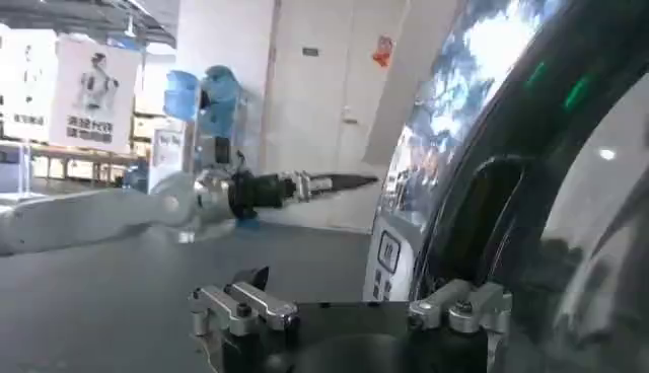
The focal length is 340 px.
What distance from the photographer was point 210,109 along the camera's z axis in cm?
212.9

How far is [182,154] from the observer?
213.8 cm

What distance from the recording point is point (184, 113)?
210.7 centimetres

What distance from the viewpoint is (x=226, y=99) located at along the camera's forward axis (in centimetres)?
214.0

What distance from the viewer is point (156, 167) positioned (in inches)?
84.52
